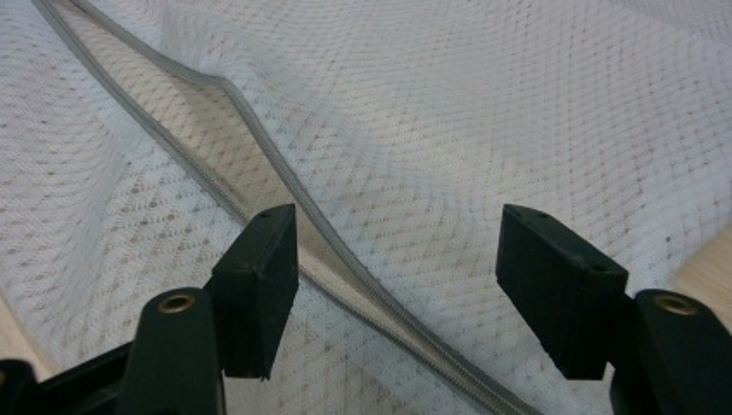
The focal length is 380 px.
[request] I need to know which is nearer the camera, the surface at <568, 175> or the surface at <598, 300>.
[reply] surface at <598, 300>
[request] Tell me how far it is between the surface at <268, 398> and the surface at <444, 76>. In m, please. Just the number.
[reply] 0.171
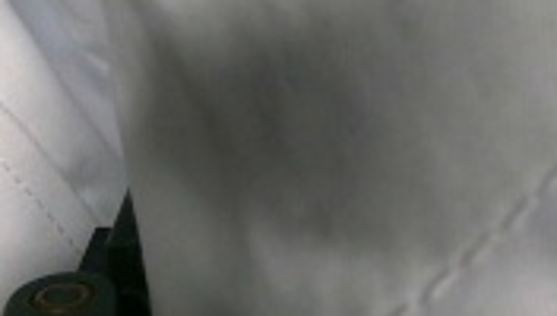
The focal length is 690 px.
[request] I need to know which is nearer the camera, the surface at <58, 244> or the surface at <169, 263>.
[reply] surface at <169, 263>
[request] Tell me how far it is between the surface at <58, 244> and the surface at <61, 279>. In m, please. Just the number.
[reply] 0.016
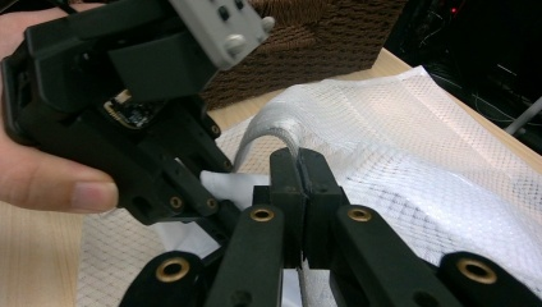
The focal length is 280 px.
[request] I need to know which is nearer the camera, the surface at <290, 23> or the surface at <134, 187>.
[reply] surface at <134, 187>
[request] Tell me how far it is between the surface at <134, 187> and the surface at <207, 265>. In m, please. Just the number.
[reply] 0.034
